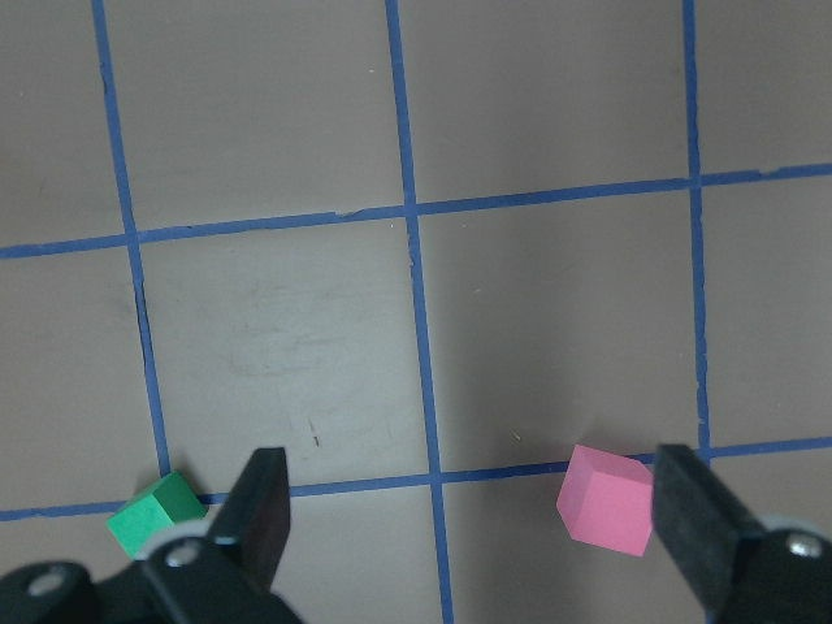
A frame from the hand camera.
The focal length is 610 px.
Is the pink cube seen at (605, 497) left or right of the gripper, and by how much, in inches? 4.7 in to the right to line up with the pink cube seen at (605, 497).
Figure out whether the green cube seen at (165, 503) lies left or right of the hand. Should be left.
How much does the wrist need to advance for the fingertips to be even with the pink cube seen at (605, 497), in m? It's 0.284 m.
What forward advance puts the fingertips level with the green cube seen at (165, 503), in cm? Approximately 30.1 cm.
